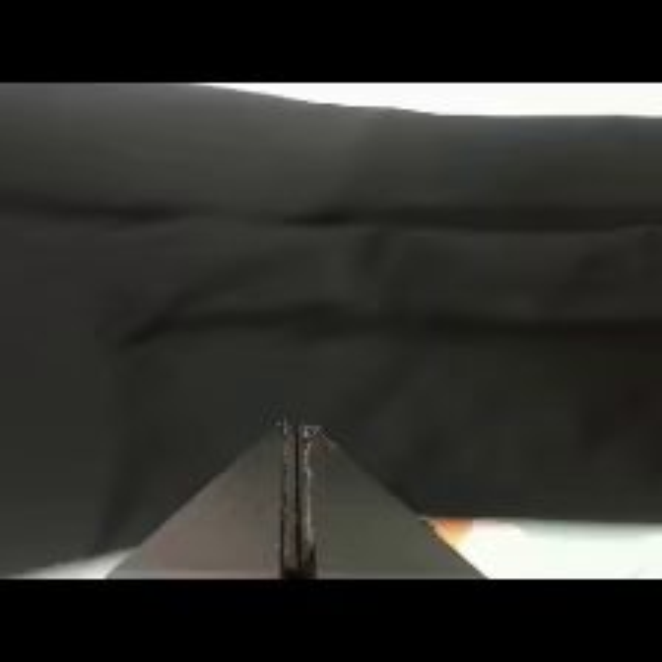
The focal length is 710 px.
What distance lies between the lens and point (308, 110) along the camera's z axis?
0.304 m

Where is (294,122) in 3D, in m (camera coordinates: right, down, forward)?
(-0.006, -0.094, 0.303)

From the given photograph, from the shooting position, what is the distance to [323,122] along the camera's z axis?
0.309 meters

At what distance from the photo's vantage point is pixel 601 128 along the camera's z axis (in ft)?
1.257

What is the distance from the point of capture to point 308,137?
1.014ft

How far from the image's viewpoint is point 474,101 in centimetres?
34.6

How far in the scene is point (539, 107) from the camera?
1.203 feet

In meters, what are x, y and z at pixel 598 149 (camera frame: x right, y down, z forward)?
(0.155, -0.104, 0.380)

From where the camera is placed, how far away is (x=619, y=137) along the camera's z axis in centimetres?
38.5

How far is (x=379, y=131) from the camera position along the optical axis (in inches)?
12.81

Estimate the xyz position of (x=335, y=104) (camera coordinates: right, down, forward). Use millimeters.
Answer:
(12, -104, 309)

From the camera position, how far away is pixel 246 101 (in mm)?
287
